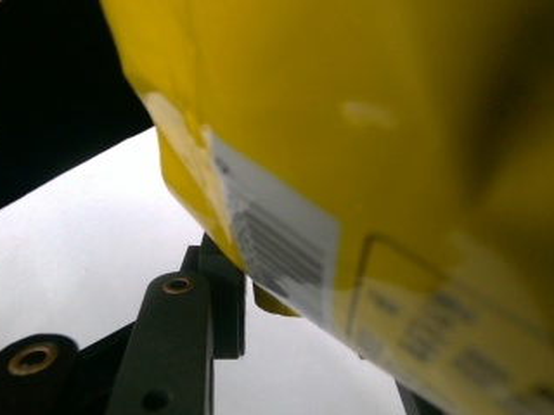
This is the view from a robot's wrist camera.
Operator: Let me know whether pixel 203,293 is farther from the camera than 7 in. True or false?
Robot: false
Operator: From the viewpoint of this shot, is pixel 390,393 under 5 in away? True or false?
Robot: false
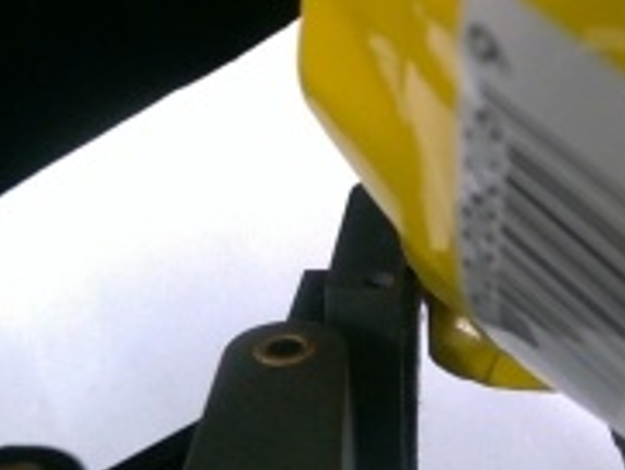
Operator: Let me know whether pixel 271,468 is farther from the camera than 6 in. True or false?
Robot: false
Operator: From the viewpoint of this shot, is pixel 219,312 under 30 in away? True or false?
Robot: true
